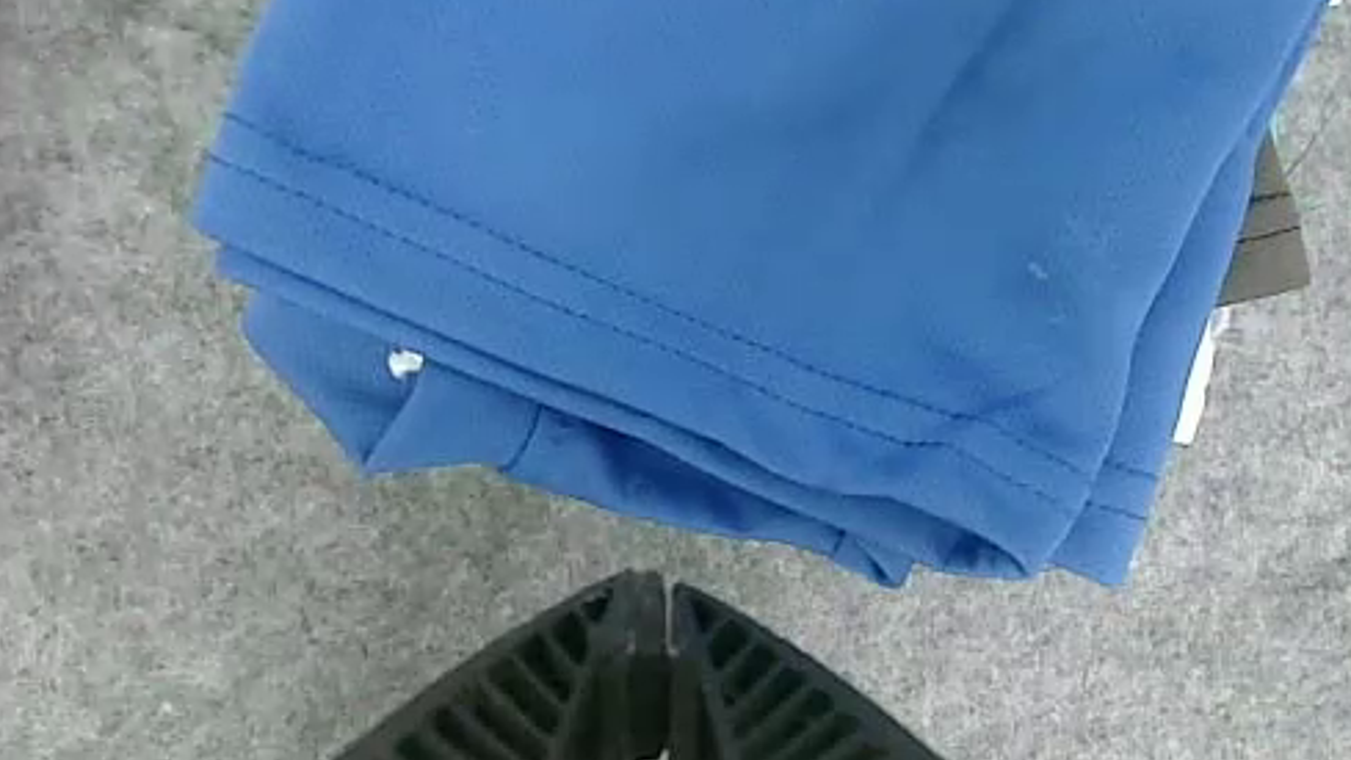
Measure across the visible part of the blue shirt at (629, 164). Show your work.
True span: about 16.0 cm
Endpoints: (208, 164), (1252, 164)
Span in pixels = 1252 - 208 = 1044 px
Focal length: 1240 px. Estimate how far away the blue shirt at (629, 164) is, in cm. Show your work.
Depth = focal length * true span / span in pixels = 1240 * 16.0 / 1044 = 19.0 cm
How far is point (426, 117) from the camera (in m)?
0.18
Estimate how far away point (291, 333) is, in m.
0.20
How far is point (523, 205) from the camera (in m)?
0.19
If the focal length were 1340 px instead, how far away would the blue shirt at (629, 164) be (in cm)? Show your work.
Depth = focal length * true span / span in pixels = 1340 * 16.0 / 1044 = 20.5 cm
